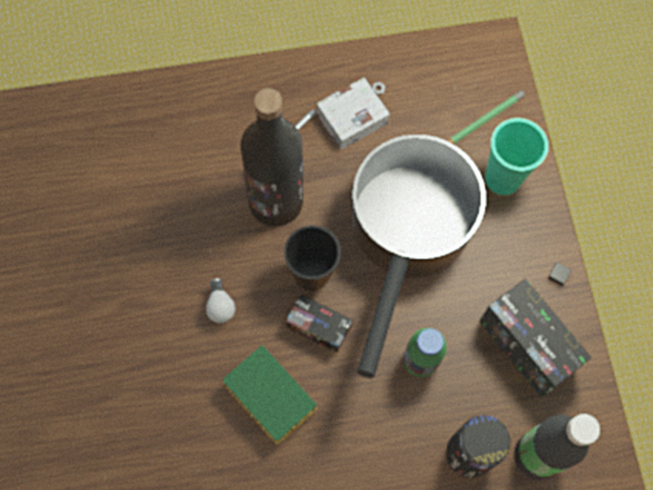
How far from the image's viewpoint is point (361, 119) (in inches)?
54.14

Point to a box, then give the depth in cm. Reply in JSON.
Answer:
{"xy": [319, 322], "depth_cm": 127.9}

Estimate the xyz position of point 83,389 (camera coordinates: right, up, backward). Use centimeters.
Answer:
(-31.4, -18.7, -127.8)

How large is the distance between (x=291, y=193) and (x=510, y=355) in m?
0.355

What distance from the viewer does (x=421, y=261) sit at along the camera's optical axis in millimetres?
1263

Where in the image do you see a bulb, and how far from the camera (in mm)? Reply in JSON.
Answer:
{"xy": [219, 302], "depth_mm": 1281}

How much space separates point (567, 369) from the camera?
1.219 meters

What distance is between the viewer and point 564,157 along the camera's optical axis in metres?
2.231

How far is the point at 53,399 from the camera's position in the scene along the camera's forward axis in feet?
4.177

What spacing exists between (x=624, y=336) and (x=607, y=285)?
11.6 cm

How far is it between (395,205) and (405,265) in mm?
145

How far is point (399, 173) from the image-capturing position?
4.534 feet

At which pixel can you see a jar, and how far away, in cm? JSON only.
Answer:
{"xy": [478, 446], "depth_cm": 113.8}

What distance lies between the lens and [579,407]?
4.210 feet

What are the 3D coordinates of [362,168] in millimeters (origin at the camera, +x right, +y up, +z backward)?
(47, 100, -1288)

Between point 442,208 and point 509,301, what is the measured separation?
0.604 ft

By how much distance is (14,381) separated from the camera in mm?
1280
